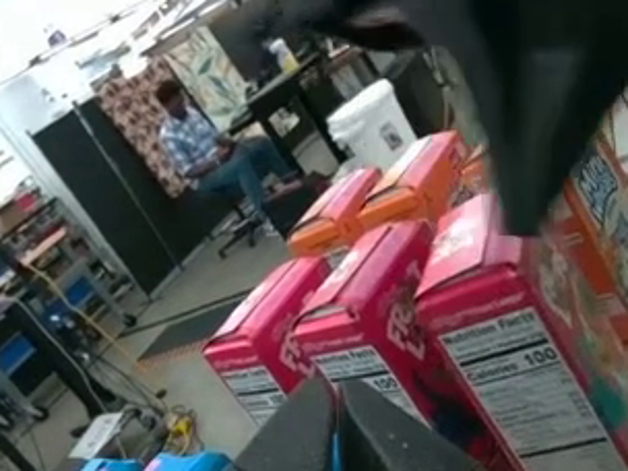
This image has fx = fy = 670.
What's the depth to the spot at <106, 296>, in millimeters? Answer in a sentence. In this image, the depth of the spot at <106, 296> is roughly 5228 millimeters.
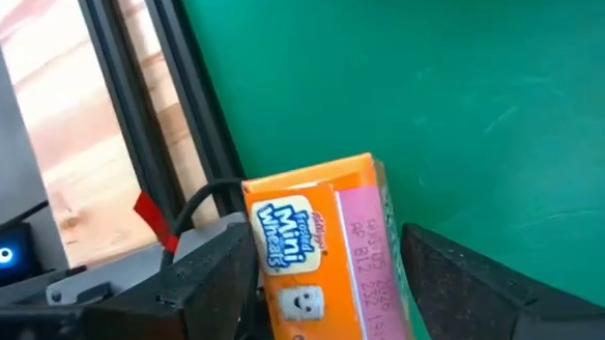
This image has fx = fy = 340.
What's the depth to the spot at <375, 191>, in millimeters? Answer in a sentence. In this image, the depth of the spot at <375, 191> is roughly 96 millimeters.
